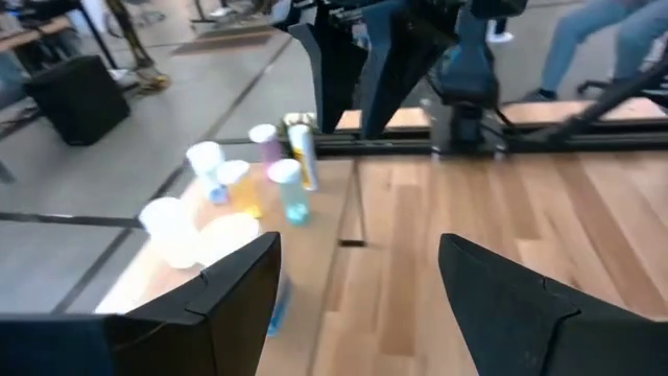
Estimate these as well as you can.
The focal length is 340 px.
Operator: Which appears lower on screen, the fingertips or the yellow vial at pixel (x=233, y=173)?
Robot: The fingertips.
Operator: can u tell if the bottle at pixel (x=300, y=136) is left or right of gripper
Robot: left
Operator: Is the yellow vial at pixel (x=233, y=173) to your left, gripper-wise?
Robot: Yes.
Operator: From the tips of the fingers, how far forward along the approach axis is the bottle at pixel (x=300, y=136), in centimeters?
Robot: 22.8
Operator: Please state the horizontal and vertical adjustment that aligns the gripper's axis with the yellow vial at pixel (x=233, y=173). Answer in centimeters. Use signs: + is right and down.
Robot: [-10.7, 3.7]
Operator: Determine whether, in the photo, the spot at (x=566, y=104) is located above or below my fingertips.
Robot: Above.
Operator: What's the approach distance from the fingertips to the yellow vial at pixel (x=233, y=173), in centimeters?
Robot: 20.4
